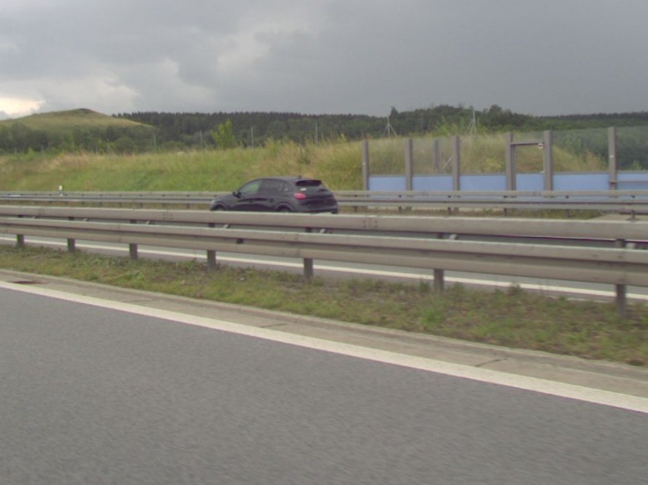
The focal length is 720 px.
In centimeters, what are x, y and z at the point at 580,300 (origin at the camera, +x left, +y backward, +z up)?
(-264, -746, -57)

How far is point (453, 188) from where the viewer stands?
2466cm

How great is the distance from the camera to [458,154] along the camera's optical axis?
28155 millimetres

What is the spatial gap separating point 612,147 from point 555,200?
2.32 meters

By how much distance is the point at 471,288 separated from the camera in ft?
26.9

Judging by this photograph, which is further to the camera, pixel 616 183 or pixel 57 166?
pixel 57 166

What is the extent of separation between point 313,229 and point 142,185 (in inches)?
1305

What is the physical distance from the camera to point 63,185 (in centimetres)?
4645

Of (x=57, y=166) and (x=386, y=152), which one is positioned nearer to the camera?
(x=386, y=152)

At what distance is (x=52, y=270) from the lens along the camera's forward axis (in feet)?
38.8

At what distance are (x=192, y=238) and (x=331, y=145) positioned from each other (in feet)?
76.0

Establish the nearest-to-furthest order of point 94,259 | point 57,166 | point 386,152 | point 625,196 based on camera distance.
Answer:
point 94,259
point 625,196
point 386,152
point 57,166

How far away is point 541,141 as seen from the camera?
86.9ft

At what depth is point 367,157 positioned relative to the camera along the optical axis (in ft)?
89.0

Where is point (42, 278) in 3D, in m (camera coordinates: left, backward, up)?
(4.54, -11.66, -0.55)

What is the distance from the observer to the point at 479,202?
22402 millimetres

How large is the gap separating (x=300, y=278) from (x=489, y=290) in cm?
272

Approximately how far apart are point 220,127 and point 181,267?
41665 mm

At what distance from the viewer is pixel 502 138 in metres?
27.6

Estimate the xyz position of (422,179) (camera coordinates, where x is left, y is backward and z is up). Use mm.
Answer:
(-3497, -25451, 2199)

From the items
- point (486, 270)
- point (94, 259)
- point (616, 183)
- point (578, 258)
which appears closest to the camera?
point (578, 258)

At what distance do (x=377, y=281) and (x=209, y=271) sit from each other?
2.80 metres

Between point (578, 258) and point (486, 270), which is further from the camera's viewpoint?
point (486, 270)
